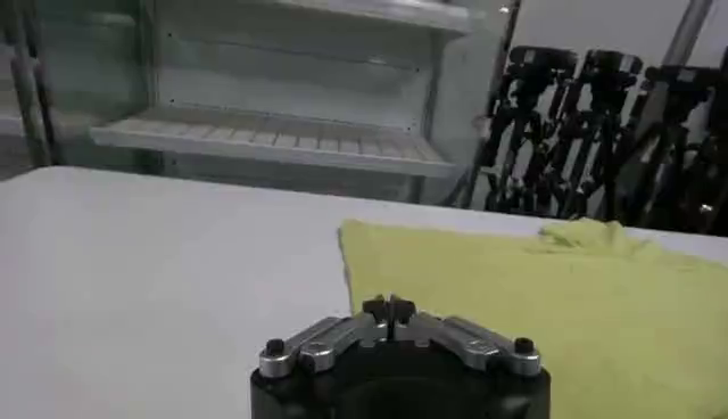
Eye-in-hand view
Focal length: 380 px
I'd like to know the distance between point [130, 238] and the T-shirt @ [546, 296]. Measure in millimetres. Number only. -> 406
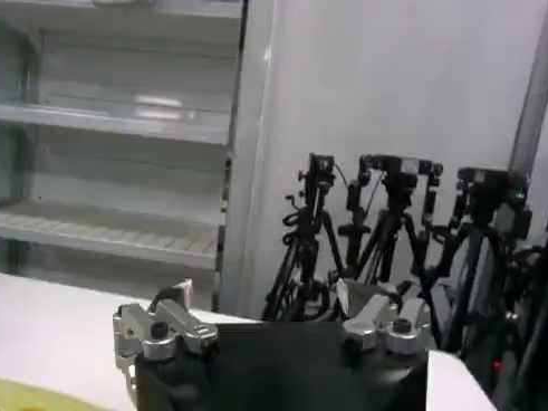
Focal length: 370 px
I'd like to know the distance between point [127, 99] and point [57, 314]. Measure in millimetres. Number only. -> 1090
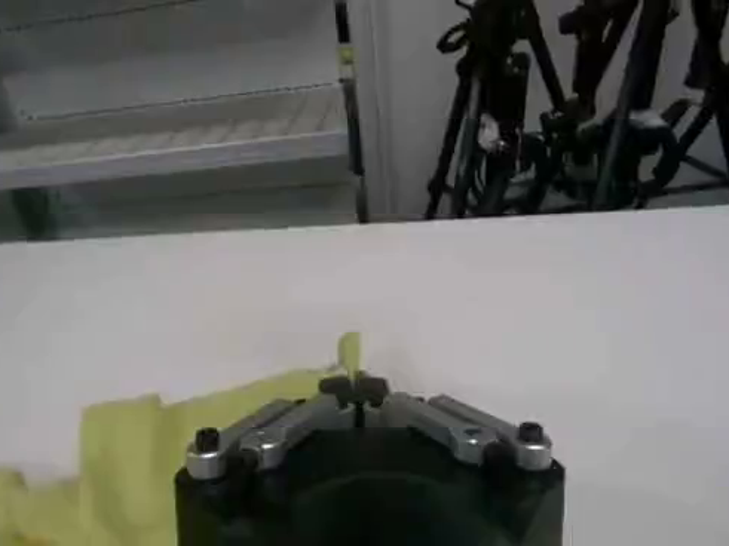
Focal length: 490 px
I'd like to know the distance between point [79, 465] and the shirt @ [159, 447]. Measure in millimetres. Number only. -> 33
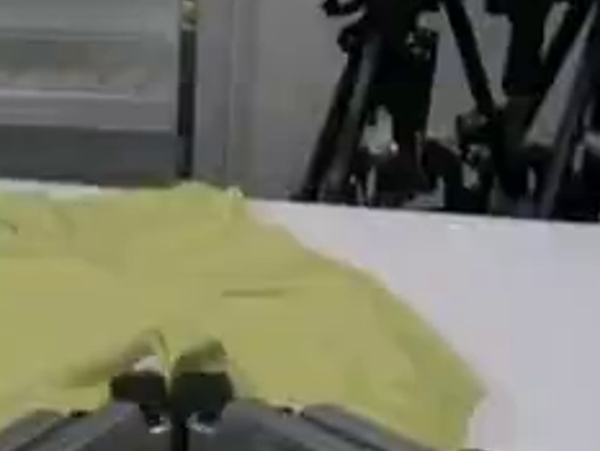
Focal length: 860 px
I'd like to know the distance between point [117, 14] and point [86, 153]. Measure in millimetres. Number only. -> 224
